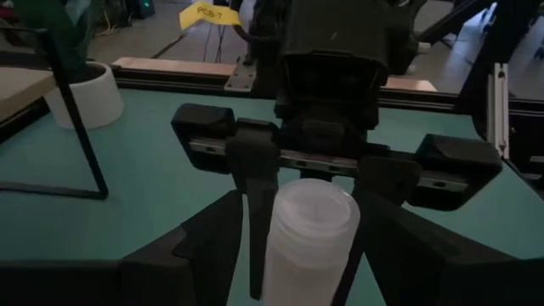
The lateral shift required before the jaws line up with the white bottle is 0.3 centimeters right.
